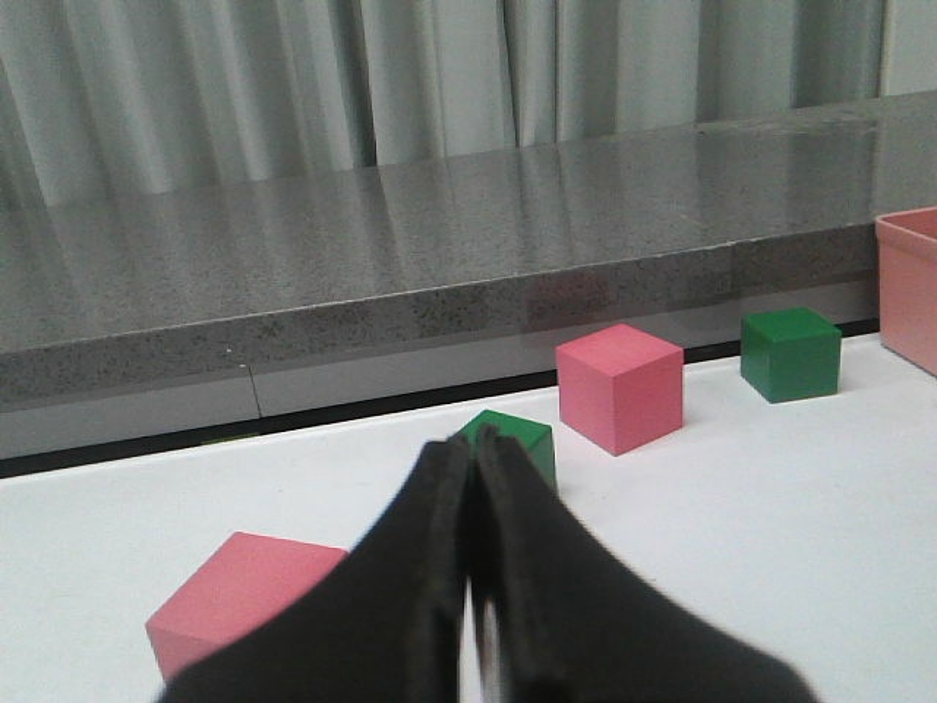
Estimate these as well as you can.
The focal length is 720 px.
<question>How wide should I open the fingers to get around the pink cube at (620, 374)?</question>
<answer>Approximately 8.1 centimeters</answer>
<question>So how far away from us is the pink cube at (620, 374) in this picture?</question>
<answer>Approximately 44.9 centimeters</answer>
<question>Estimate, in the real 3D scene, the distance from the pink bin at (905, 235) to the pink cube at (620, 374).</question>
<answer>Approximately 23.5 centimeters</answer>
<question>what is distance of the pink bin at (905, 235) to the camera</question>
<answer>Approximately 50.3 centimeters</answer>
